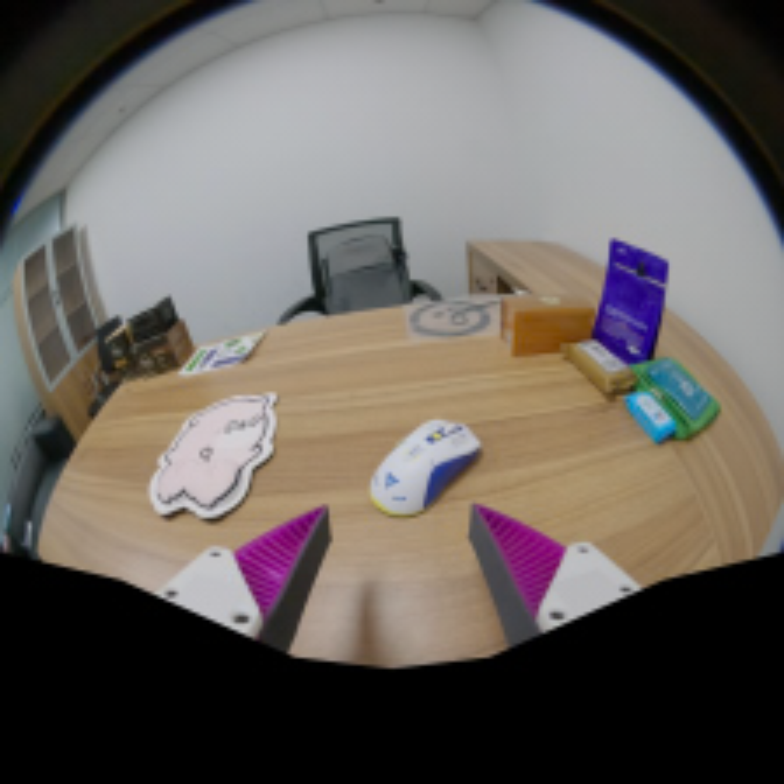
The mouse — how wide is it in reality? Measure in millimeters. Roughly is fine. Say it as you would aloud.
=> fifty-nine millimetres
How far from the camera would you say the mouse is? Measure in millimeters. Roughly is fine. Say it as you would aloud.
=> two hundred sixty-nine millimetres
